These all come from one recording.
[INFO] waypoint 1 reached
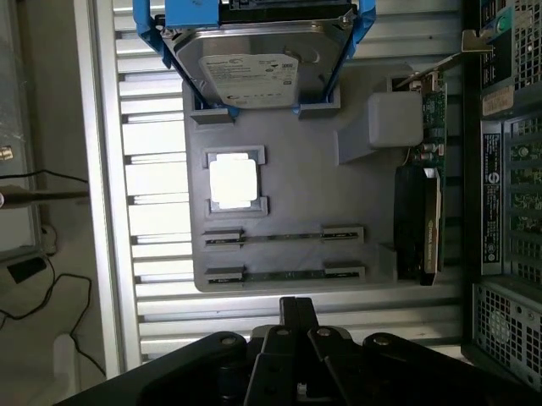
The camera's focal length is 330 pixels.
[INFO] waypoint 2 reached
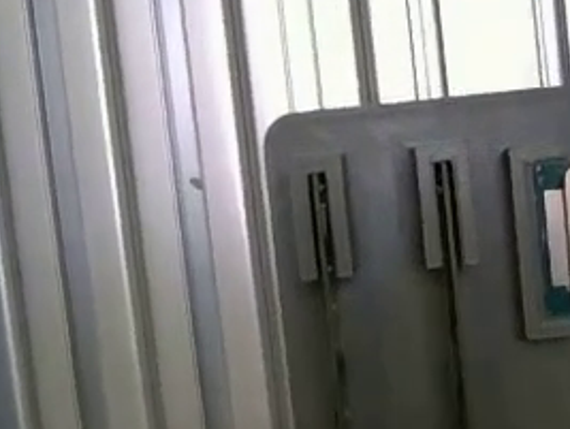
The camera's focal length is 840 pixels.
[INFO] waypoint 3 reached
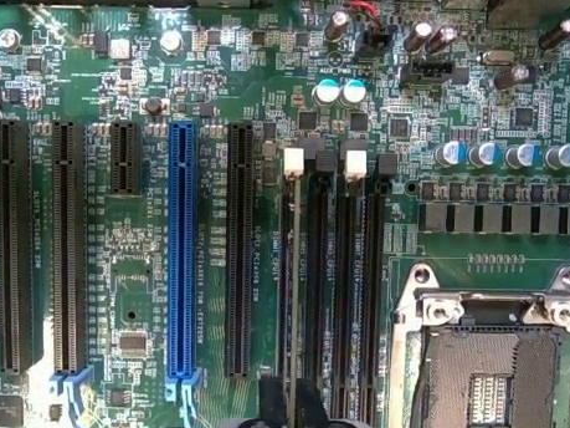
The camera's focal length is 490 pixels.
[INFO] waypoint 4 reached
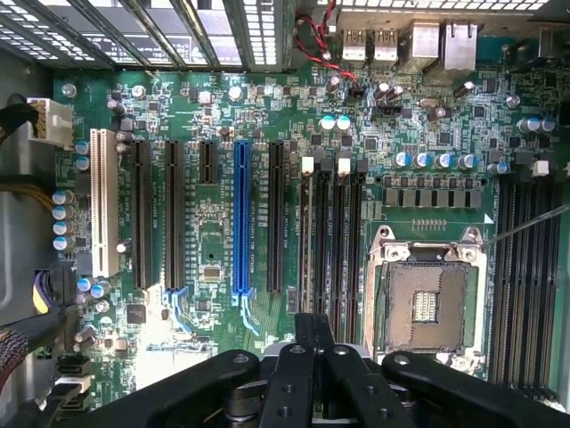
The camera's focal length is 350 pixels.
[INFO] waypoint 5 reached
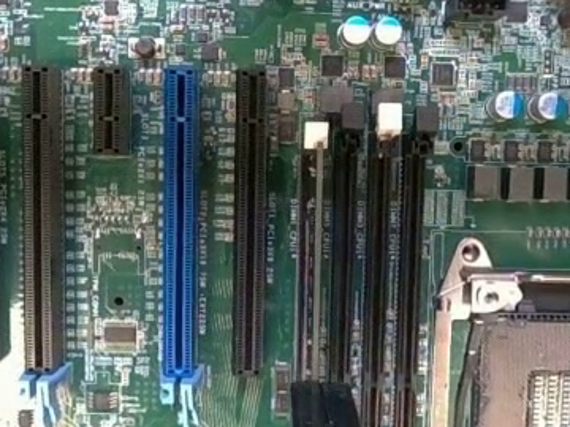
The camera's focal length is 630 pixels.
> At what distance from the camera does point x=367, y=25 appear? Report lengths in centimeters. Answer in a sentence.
From the lens, point x=367, y=25 is about 17.9 centimetres away.
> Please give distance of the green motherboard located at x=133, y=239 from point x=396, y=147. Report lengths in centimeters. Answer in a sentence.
A straight line from the green motherboard located at x=133, y=239 to point x=396, y=147 would be 8.3 centimetres long.
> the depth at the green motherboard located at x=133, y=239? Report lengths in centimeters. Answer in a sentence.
From the viewpoint of this photo, the green motherboard located at x=133, y=239 is 18.8 centimetres away.
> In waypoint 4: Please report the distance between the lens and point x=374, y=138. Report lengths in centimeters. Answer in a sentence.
Looking through the camera, point x=374, y=138 is about 21.4 centimetres away.
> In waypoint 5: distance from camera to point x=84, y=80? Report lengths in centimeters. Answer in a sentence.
The depth at point x=84, y=80 is 18.4 centimetres.
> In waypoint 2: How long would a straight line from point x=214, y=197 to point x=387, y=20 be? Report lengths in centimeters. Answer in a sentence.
The distance of point x=214, y=197 from point x=387, y=20 is about 7.8 centimetres.
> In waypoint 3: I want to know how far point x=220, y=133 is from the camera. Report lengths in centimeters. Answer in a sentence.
Along the camera's viewing axis, point x=220, y=133 is 17.9 centimetres out.
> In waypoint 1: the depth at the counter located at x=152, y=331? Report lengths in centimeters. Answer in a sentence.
The counter located at x=152, y=331 appears at a camera distance of 33.4 centimetres.
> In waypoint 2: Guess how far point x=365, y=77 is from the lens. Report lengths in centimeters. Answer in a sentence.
Point x=365, y=77 lies at roughly 26.6 centimetres from the camera.
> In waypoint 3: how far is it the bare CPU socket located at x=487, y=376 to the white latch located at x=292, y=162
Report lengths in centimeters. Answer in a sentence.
The white latch located at x=292, y=162 lies at a distance from the bare CPU socket located at x=487, y=376 of about 10.9 centimetres.
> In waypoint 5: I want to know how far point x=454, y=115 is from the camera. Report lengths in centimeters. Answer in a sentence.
Point x=454, y=115 lies at roughly 18.8 centimetres from the camera.
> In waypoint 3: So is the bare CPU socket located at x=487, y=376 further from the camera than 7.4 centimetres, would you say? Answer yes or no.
yes
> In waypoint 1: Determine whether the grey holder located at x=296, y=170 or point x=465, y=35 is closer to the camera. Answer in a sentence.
In the depth comparison of the grey holder located at x=296, y=170 and point x=465, y=35, the closer one is point x=465, y=35.
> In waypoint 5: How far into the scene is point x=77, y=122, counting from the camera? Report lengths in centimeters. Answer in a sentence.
The z-distance from the camera to point x=77, y=122 is 18.5 centimetres.
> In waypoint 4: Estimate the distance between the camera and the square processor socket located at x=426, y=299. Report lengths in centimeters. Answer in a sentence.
The camera is separated from the square processor socket located at x=426, y=299 by 21.9 centimetres.
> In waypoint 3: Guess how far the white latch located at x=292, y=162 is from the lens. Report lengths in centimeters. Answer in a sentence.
The white latch located at x=292, y=162 lies at roughly 16.4 centimetres from the camera.
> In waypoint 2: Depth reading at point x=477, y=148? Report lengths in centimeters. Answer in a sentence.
Looking through the camera, point x=477, y=148 is about 25.5 centimetres away.
